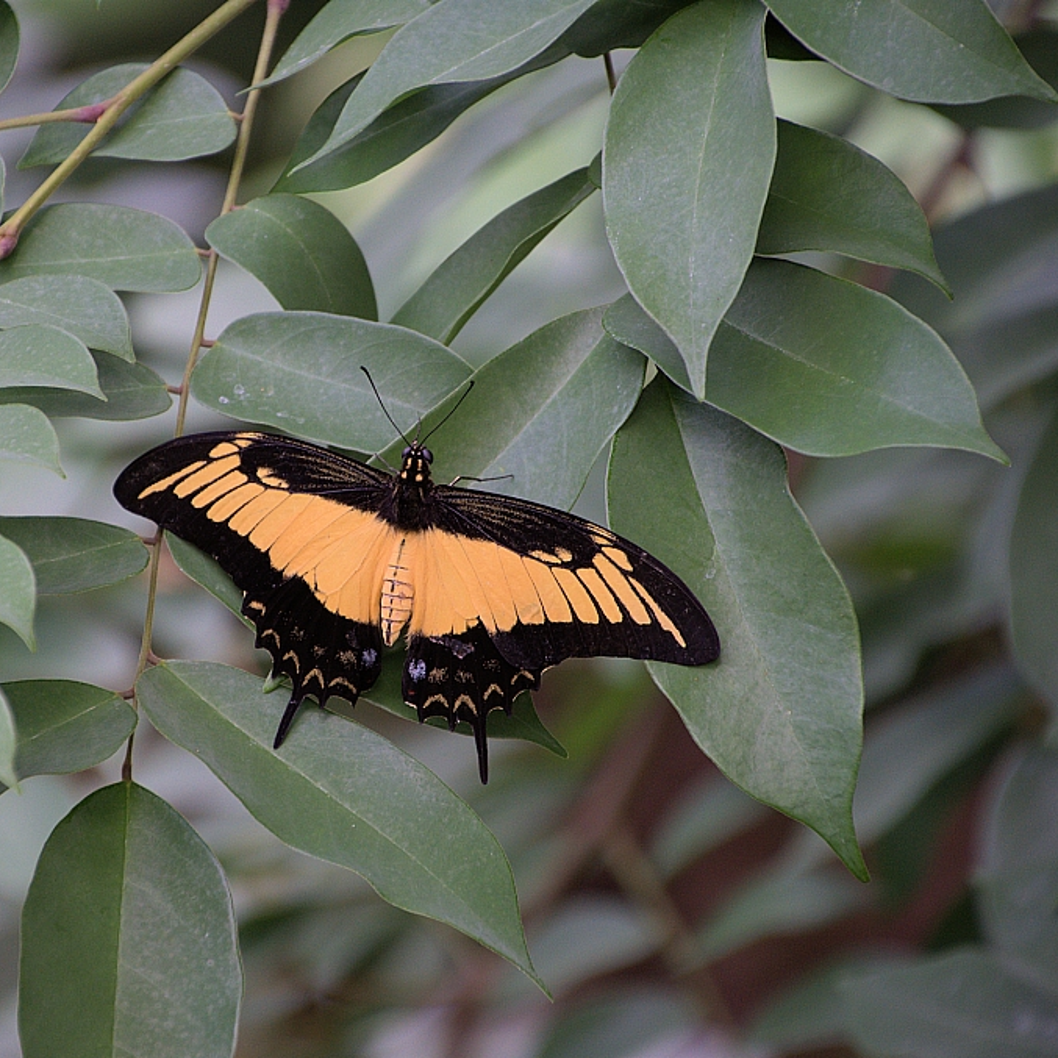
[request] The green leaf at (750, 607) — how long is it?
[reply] approx. 0.075 metres
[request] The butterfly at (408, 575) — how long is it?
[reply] approx. 0.106 metres
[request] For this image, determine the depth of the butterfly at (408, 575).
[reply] approx. 0.252 metres
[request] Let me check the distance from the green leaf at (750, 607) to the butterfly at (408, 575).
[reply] approx. 0.068 metres
